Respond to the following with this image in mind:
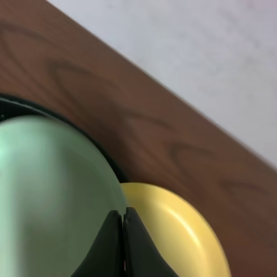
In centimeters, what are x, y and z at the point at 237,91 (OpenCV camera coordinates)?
(14.7, -7.1, 38.8)

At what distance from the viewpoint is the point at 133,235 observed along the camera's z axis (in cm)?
7.1

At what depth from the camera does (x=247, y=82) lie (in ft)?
1.22

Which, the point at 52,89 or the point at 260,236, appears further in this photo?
the point at 260,236

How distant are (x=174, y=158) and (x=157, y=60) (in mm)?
151

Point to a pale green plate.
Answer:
[18, 192]

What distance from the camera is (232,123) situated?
0.44 meters

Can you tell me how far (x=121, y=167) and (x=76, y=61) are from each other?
164mm

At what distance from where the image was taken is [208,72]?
1.242 ft

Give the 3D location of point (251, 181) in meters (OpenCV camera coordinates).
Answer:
(0.191, 0.073, 0.445)

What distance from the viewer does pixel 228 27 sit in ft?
1.06

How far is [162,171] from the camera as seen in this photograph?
0.35 meters

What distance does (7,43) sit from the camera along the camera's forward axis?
30.0 centimetres

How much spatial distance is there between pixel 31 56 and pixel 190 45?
8.51 inches

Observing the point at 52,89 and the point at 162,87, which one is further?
the point at 162,87

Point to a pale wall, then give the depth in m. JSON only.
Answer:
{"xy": [241, 69], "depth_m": 0.360}

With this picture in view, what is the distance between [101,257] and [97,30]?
1.228ft

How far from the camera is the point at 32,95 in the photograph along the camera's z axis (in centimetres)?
29.0
